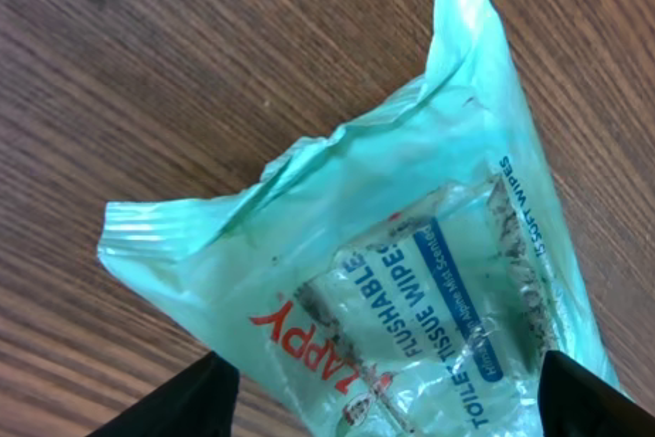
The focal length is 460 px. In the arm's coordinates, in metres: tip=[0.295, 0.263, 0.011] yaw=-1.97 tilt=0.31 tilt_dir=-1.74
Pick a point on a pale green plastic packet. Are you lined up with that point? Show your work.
Pale green plastic packet: pixel (374, 277)
Where the gripper would land: (387, 372)
Offset right in the picture ≈ -0.003 m
Offset up in the picture ≈ 0.025 m
Picture right, in the arm's axes = (cos(yaw), sin(yaw)) = (cos(-1.97), sin(-1.97)) = (-0.389, -0.921)
Picture up, in the arm's axes = (-sin(yaw), cos(yaw)) = (0.921, -0.389)
Move = offset right × picture right + offset up × picture up = -0.003 × (-0.389, -0.921) + 0.025 × (0.921, -0.389) = (0.024, -0.007) m
New position = tip + move = (0.295, 0.263) + (0.024, -0.007) = (0.319, 0.256) m
Distance to move = √(0.024² + (-0.007)²) = 0.025 m
Lined up (within 0.02 m)? 0.025 ≥ 0.02, so no
